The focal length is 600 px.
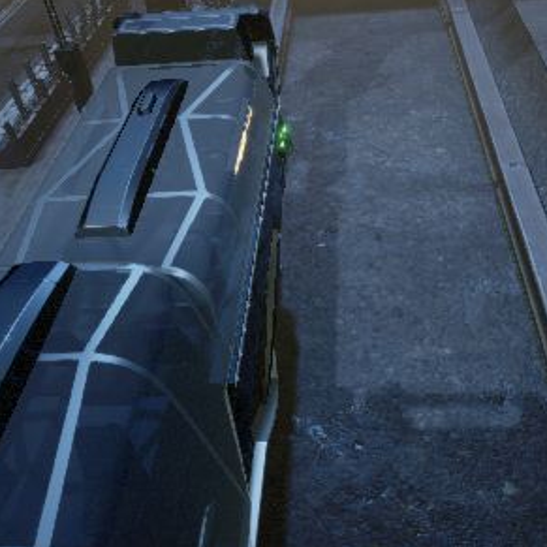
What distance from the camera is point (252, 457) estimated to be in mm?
7088

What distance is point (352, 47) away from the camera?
71.8 ft

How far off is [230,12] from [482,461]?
8.50m

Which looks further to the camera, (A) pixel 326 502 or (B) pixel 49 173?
(B) pixel 49 173

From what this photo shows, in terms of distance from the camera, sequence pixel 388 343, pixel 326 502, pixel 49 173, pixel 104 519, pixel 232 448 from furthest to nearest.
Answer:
pixel 49 173
pixel 388 343
pixel 326 502
pixel 232 448
pixel 104 519

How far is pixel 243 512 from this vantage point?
6.38m

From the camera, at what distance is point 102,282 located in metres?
7.93

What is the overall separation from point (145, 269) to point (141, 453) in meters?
1.82

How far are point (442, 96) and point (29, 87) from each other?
13016 millimetres

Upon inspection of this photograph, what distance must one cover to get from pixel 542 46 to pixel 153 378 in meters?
17.9

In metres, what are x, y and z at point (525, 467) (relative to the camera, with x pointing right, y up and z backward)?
(4.17, -3.21, -9.57)

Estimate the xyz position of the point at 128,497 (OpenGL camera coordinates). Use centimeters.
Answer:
(-120, -188, -506)

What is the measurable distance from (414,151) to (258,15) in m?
7.84

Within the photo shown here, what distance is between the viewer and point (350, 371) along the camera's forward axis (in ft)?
37.6

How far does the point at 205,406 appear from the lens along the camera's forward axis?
7.05m

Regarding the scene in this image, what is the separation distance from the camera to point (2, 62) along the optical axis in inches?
843

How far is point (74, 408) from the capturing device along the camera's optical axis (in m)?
4.23

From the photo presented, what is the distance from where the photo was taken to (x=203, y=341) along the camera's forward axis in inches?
296

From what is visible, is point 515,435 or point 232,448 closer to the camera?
point 232,448

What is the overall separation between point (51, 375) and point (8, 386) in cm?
331

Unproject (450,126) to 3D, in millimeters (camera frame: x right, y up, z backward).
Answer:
(5178, 4230, -17335)

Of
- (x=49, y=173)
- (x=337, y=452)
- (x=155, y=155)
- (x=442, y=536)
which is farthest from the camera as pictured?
(x=49, y=173)

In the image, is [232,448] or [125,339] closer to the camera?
[232,448]
